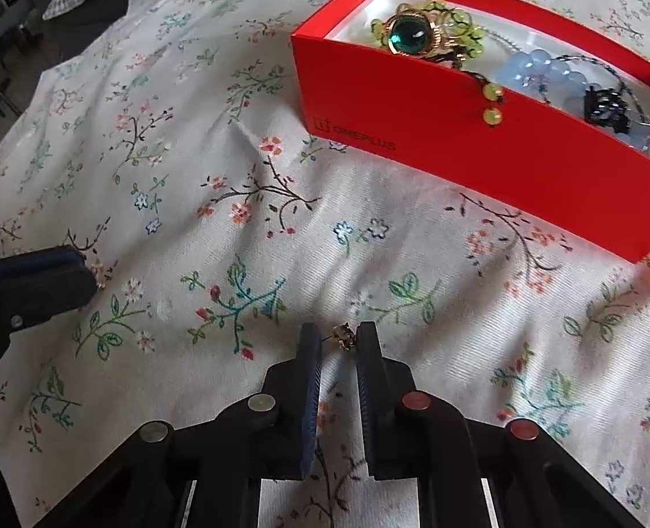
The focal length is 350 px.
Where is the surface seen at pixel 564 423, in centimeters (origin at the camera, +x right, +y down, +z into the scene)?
(9.0, 6.3, 10.2)

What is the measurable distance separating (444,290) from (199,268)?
0.100m

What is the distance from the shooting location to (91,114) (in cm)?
22.2

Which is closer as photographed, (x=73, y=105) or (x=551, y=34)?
(x=551, y=34)

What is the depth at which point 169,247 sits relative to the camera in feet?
0.487

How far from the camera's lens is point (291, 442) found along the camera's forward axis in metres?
0.072

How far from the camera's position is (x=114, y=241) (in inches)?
6.19

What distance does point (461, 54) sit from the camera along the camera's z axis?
0.384 feet

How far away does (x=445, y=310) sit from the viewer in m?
0.126

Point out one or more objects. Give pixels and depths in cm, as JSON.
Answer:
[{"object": "green-stone brooch", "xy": [407, 33], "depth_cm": 11.8}, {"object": "red open box", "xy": [493, 154], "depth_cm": 12.0}]

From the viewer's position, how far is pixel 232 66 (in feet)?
0.652

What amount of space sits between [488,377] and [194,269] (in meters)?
0.124

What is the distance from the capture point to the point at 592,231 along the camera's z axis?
121 millimetres

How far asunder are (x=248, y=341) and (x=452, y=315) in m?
0.077

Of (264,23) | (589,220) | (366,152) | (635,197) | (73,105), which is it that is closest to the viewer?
(635,197)

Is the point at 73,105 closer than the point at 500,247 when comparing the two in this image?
No

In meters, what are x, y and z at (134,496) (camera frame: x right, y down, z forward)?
(-0.037, 0.045, 0.049)

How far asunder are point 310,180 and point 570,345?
0.132 m
